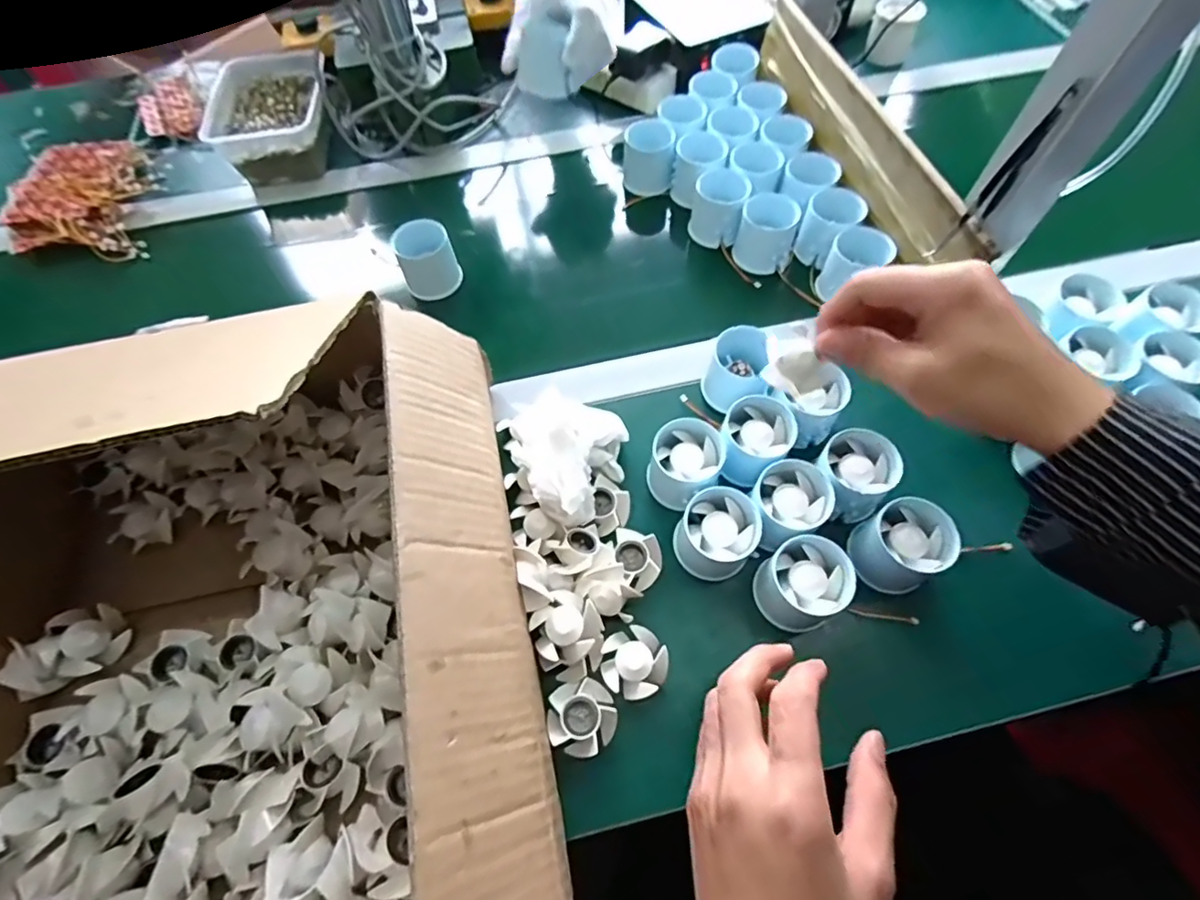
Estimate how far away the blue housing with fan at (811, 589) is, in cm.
36.7
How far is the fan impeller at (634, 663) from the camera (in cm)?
36.5
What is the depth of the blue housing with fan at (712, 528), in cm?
38.8
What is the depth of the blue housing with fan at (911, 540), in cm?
37.6
